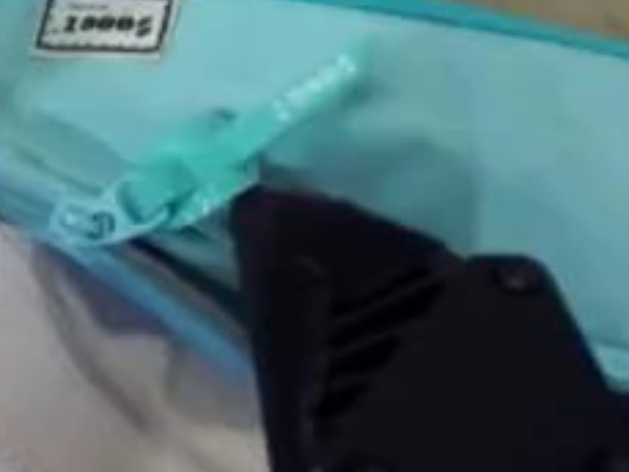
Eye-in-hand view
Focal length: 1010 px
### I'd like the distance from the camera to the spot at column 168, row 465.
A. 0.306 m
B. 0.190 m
A.

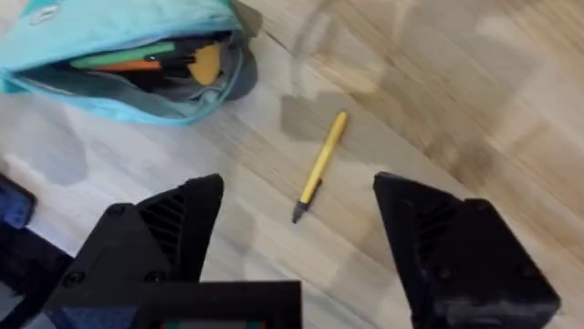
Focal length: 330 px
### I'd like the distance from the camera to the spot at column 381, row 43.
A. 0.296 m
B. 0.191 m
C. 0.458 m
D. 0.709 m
A.

